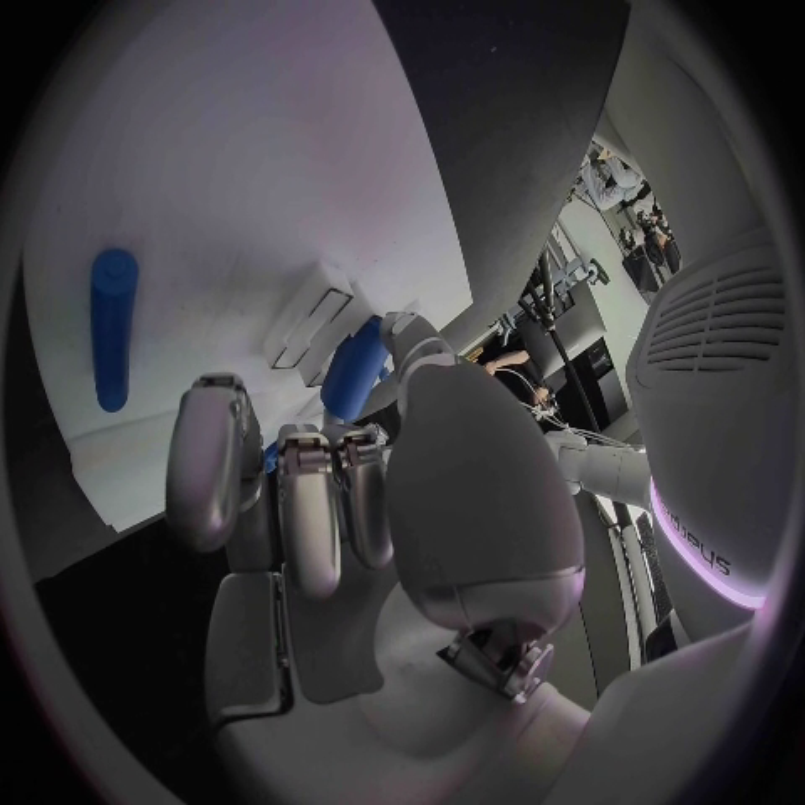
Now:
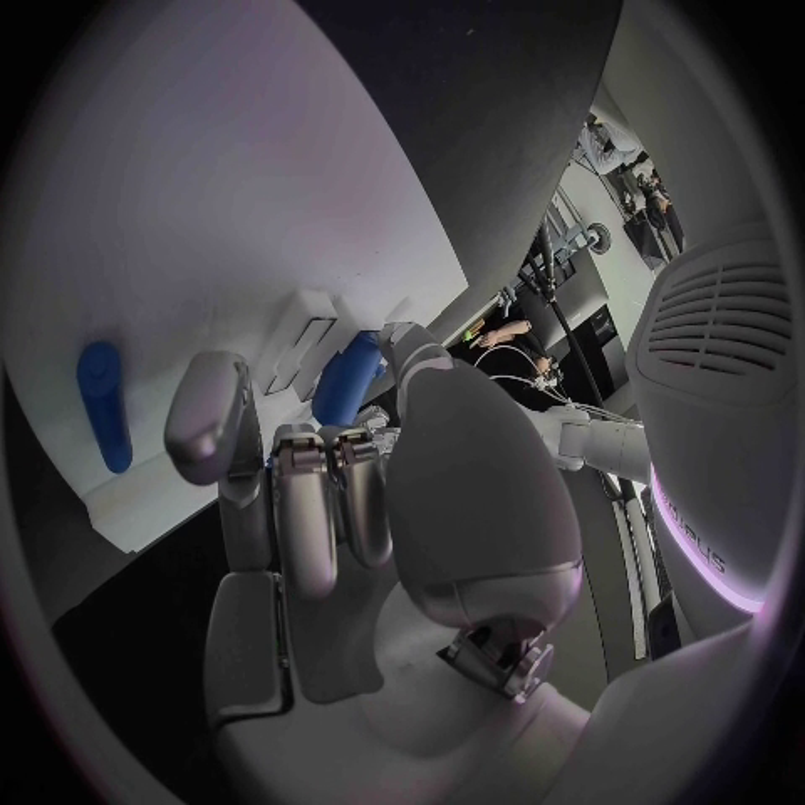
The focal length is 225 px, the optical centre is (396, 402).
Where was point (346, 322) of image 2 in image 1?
[359, 305]
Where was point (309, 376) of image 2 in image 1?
[317, 359]
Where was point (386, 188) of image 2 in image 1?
[411, 176]
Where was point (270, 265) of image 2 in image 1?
[298, 225]
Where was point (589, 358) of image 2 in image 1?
[586, 388]
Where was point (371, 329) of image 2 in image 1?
[381, 316]
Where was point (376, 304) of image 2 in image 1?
[387, 297]
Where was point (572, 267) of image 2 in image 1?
[571, 299]
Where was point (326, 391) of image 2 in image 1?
[335, 376]
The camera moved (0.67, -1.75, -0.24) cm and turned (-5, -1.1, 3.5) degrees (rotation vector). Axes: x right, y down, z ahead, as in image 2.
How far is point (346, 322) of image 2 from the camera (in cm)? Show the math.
Match in image 1: (359, 305)
Lens distortion: too large to triangulate
Depth by eye ≈ 11.9 cm
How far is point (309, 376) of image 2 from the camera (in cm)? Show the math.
Match in image 1: (317, 359)
Lens distortion: small
Without the rotation = (317, 359) rotated by (5, 1.1, -3.5) degrees = (317, 344)
Shift in y = 344 − 376 = -32 px
Pixels from centre = 344 − 402 = -58 px
Depth = (focal length × move down − pixels from centre × move ahead) ÷ shift = (225 × (-1.75) − (-58) × (-0.24)) ÷ (-32) = (-393.75 − 13.92) ÷ (-32) = -407.67 ÷ (-32) = 12.7 cm
